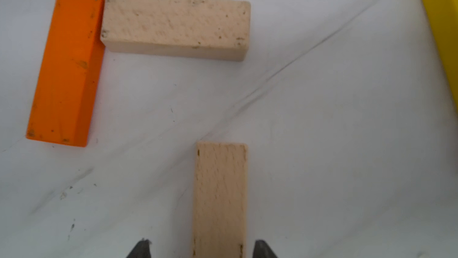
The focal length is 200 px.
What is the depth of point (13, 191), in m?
0.122
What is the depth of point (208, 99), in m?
0.126
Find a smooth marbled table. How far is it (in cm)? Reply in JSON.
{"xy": [326, 184], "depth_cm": 11.9}
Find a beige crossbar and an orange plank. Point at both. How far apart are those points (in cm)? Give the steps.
Beige crossbar: pixel (176, 26), depth: about 11.9 cm
Orange plank: pixel (65, 67), depth: about 11.6 cm
Gap in the image plane: about 6.7 cm
Depth gap = 11.9 - 11.6 = 0.3 cm
Straight-line distance = sqrt(gap in the image plane^2 + depth gap^2) = sqrt(6.7^2 + 0.3^2) = 6.7 cm
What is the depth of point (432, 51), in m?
0.127
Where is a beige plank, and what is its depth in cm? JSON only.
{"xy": [219, 216], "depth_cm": 10.3}
